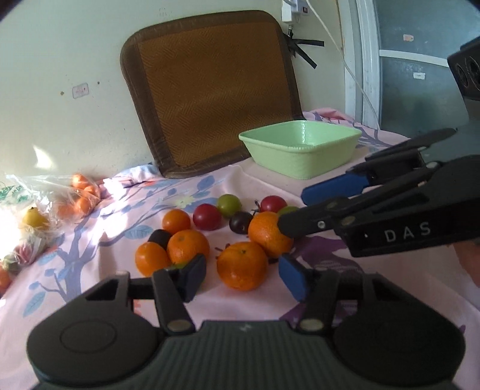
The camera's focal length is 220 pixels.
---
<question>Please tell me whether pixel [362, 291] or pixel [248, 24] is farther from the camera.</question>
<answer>pixel [248, 24]</answer>
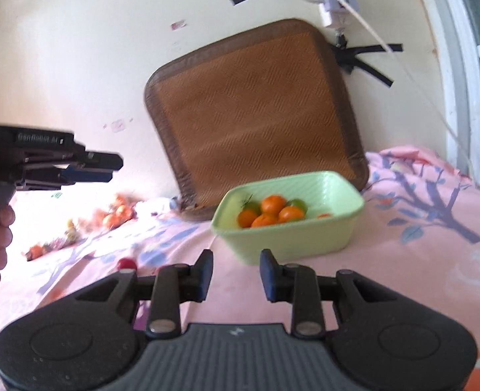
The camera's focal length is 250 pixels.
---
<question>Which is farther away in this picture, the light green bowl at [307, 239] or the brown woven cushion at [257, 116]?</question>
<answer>brown woven cushion</answer>
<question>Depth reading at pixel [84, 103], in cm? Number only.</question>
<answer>47.8</answer>
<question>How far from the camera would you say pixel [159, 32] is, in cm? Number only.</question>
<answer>40.6</answer>
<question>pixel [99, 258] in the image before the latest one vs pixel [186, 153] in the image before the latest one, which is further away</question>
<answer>pixel [186, 153] in the image before the latest one</answer>
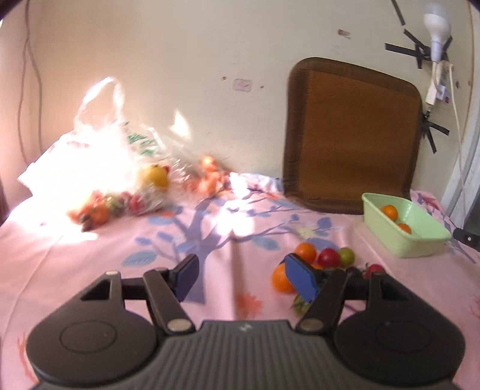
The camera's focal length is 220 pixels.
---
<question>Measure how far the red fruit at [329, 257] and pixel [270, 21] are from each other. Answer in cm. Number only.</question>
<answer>43.1</answer>
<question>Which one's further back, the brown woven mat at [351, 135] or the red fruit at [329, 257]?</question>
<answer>brown woven mat</answer>
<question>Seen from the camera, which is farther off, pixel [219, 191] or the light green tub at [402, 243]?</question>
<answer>pixel [219, 191]</answer>
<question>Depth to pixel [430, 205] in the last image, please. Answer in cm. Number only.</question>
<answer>51.8</answer>
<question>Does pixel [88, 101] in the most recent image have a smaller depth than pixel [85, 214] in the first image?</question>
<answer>Yes.</answer>
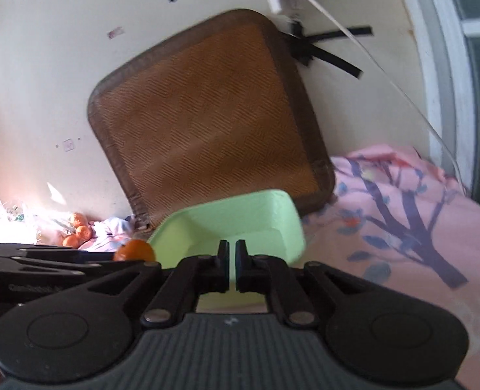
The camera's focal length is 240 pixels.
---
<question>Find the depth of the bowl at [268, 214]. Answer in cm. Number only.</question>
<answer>31.8</answer>
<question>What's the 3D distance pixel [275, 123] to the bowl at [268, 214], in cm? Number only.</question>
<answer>14.5</answer>
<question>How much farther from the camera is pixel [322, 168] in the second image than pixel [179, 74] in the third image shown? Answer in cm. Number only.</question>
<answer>8.3</answer>
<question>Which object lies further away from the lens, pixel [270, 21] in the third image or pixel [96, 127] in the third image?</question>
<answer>pixel [270, 21] in the third image</answer>
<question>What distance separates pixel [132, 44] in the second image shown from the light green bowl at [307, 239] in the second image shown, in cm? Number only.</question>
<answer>50.3</answer>
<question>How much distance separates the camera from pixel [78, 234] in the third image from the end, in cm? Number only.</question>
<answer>44.7</answer>
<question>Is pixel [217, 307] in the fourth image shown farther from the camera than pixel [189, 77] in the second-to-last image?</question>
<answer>No.</answer>
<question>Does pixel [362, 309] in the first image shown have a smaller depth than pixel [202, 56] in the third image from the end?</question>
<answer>Yes.</answer>
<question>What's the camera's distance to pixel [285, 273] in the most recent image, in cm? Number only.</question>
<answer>8.4</answer>
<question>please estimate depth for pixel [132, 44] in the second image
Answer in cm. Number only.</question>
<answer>41.9</answer>
